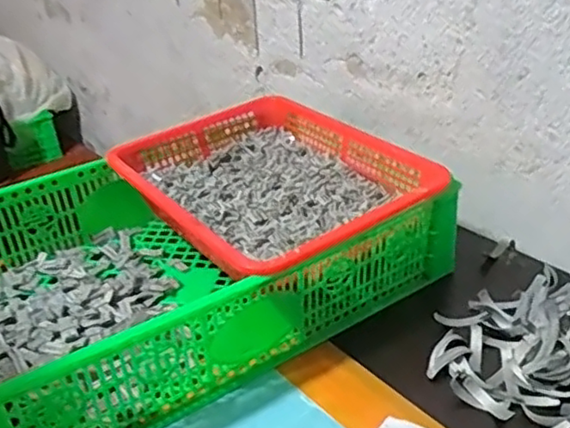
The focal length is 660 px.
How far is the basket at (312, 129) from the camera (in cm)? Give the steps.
Opposite edges: (107, 154), (450, 180)
True size: about 35.0 cm
Apparent size = sqrt((450 - 107)^2 + (180 - 154)^2) = 344 px
Depth = focal length * true size / apparent size = 660 * 35.0 / 344 = 67.2 cm
